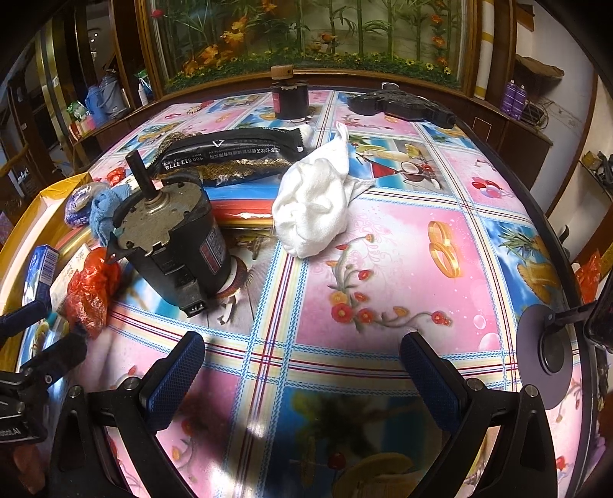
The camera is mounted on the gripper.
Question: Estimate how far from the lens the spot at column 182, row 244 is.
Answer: 10.3 cm

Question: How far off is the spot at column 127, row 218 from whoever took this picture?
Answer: 10.7 cm

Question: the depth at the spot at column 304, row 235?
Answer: 12.2 cm

